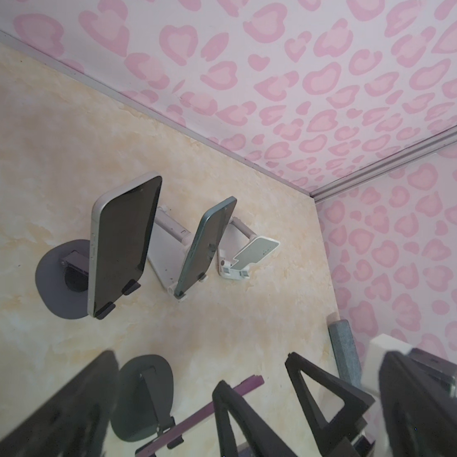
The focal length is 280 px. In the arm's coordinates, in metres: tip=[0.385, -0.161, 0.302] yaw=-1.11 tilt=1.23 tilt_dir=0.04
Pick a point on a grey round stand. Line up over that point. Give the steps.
Grey round stand: pixel (60, 286)
Where the gripper would land: (11, 387)
Offset right in the picture ≈ 0.011 m
Offset up in the picture ≈ 0.092 m
Picture right, in the arm's axes = (cos(yaw), sin(yaw)) = (cos(-1.11), sin(-1.11)) = (0.445, -0.896)
Picture up, in the arm's axes = (-sin(yaw), cos(yaw)) = (0.896, 0.445)
Move = offset right × picture right + offset up × picture up = 0.011 × (0.445, -0.896) + 0.092 × (0.896, 0.445) = (0.087, 0.031) m
New position = tip + move = (0.385, -0.161) + (0.087, 0.031) = (0.472, -0.130) m
Length of the move = √(0.087² + 0.031²) = 0.092 m
Lined up before moving (within 0.02 m)? 0.092 ≥ 0.02, so no
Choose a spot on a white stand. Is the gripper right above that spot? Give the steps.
White stand: pixel (232, 265)
Where the gripper would land: (11, 387)
Offset right in the picture ≈ 0.257 m
Offset up in the picture ≈ 0.181 m
Picture right, in the arm's axes = (cos(yaw), sin(yaw)) = (cos(-1.11), sin(-1.11)) = (0.445, -0.896)
Picture up, in the arm's axes = (-sin(yaw), cos(yaw)) = (0.896, 0.445)
Move = offset right × picture right + offset up × picture up = 0.257 × (0.445, -0.896) + 0.181 × (0.896, 0.445) = (0.277, -0.150) m
New position = tip + move = (0.385, -0.161) + (0.277, -0.150) = (0.662, -0.311) m
Length of the move = √(0.277² + (-0.150)²) = 0.315 m
Lined up (within 0.02 m)? 0.315 ≥ 0.02, so no
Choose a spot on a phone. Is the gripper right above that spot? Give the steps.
Phone: pixel (124, 210)
Where the gripper would land: (11, 387)
Offset right in the picture ≈ -0.002 m
Offset up in the picture ≈ 0.114 m
Picture right, in the arm's axes = (cos(yaw), sin(yaw)) = (cos(-1.11), sin(-1.11)) = (0.445, -0.896)
Picture up, in the arm's axes = (-sin(yaw), cos(yaw)) = (0.896, 0.445)
Move = offset right × picture right + offset up × picture up = -0.002 × (0.445, -0.896) + 0.114 × (0.896, 0.445) = (0.101, 0.053) m
New position = tip + move = (0.385, -0.161) + (0.101, 0.053) = (0.486, -0.108) m
Length of the move = √(0.101² + 0.053²) = 0.114 m
Lined up (within 0.02 m)? 0.114 ≥ 0.02, so no
